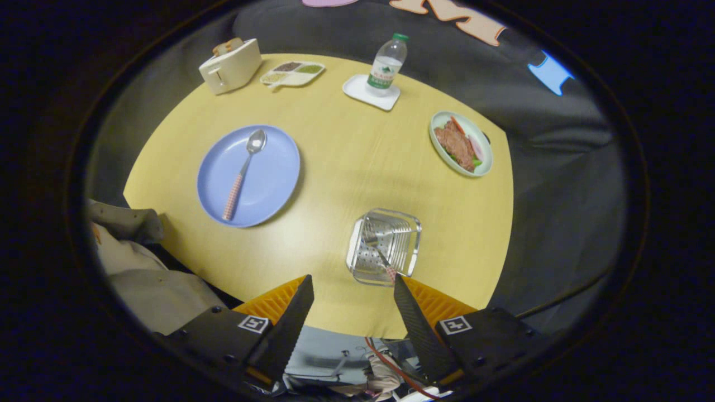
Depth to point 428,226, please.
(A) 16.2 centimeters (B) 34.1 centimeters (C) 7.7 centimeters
B
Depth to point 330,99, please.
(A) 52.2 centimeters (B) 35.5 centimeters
B
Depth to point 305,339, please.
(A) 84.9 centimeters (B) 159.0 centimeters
A
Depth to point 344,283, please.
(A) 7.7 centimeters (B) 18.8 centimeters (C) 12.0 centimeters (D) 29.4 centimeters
D
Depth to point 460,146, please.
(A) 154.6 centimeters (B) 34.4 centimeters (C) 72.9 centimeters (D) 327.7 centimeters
B
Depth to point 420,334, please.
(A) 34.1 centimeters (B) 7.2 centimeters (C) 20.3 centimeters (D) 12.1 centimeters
B
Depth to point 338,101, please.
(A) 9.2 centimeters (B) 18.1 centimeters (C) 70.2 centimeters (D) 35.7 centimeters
D
